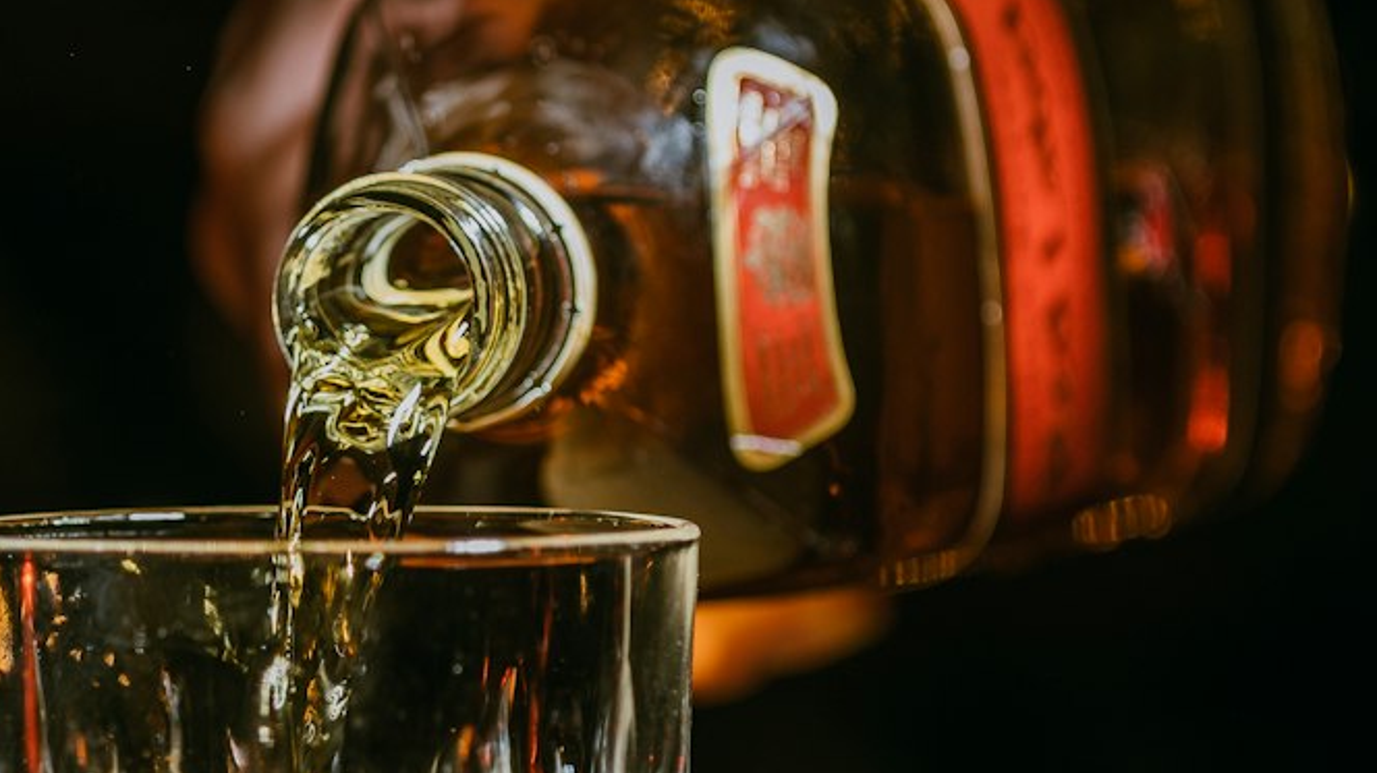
Input: I'd like to know the distance between the glass rim seen at (272, 539) and the whisky bottle seen at (847, 228).
Output: About 4.0 inches.
